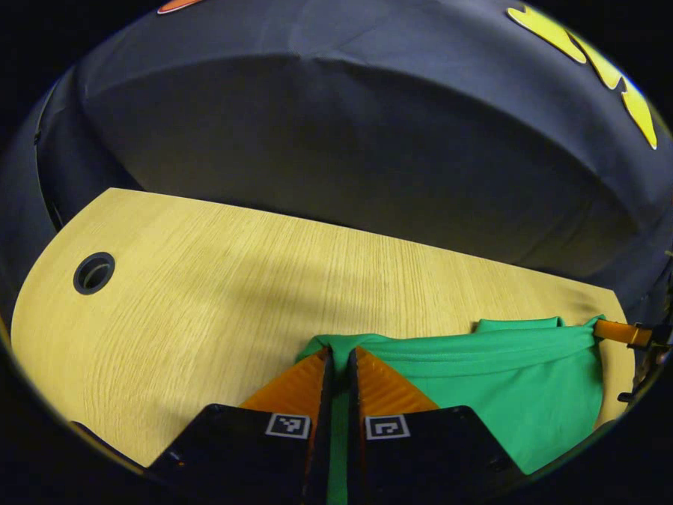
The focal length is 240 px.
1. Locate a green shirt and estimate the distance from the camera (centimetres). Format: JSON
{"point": [510, 379], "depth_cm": 15.1}
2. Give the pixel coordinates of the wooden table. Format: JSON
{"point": [210, 297]}
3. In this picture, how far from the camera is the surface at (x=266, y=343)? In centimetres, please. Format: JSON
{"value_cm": 17.6}
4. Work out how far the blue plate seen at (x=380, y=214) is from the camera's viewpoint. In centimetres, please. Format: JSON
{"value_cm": null}
